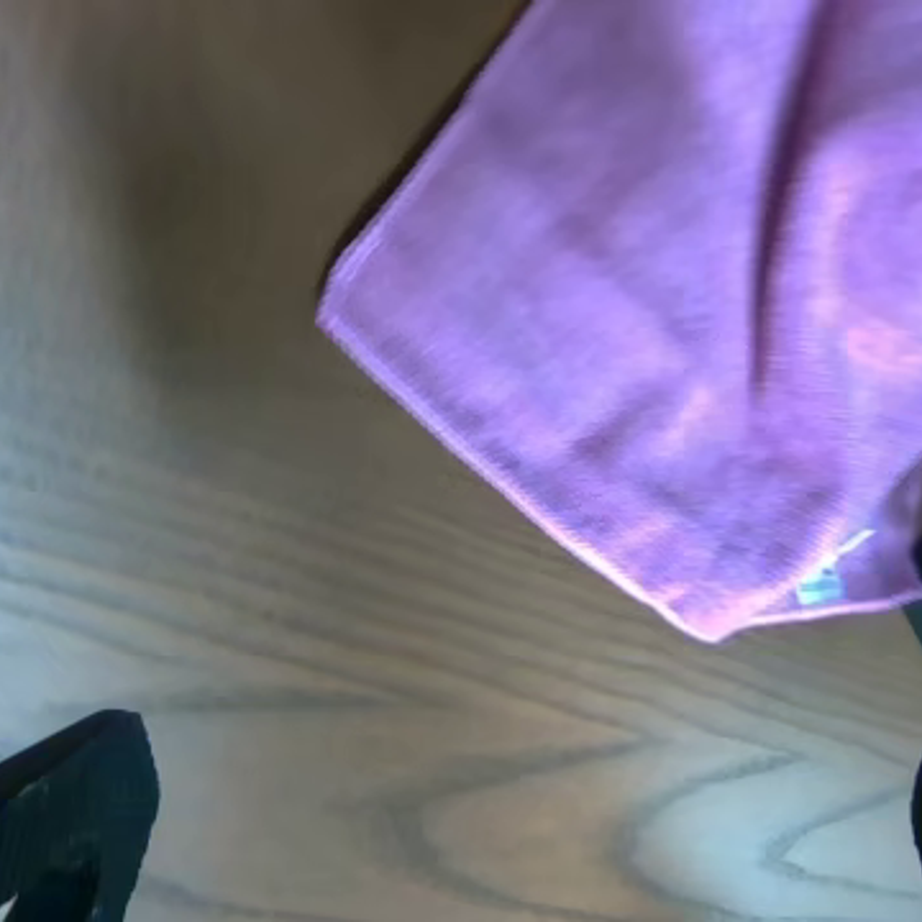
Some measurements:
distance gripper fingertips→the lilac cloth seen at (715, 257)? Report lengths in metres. 0.201 metres
